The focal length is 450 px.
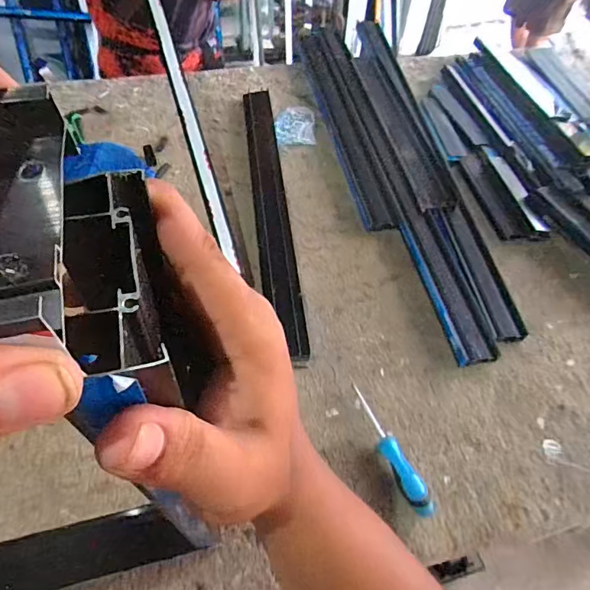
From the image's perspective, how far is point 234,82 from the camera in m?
1.186

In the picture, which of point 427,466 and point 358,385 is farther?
point 358,385

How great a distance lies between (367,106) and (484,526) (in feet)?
3.103

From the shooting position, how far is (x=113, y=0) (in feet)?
3.743

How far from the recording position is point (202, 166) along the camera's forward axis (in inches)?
32.16

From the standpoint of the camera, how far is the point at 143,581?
56.1 centimetres

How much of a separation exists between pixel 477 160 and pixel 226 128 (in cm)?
59.7

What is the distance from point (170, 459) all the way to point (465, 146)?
1.100m

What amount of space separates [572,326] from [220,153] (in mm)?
805

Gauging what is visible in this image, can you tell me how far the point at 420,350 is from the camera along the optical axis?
759 millimetres

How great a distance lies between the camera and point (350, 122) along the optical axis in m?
1.101

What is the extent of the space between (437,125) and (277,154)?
41.3 cm

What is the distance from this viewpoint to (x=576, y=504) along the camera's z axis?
643 mm

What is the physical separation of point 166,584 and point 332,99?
1.082 m

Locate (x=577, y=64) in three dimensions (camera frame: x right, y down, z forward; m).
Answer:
(0.794, -0.648, 1.255)

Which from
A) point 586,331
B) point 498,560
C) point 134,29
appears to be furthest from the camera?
point 498,560

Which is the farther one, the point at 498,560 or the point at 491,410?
the point at 498,560

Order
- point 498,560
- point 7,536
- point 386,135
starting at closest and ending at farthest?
point 7,536 → point 386,135 → point 498,560

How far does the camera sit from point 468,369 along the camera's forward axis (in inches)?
29.07

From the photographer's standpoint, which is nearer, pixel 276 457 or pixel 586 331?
pixel 276 457

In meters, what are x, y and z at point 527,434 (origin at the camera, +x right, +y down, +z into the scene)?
(0.358, 0.215, 0.687)

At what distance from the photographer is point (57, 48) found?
221.7 centimetres

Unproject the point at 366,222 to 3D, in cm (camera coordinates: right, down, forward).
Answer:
(14.7, -15.0, 92.0)
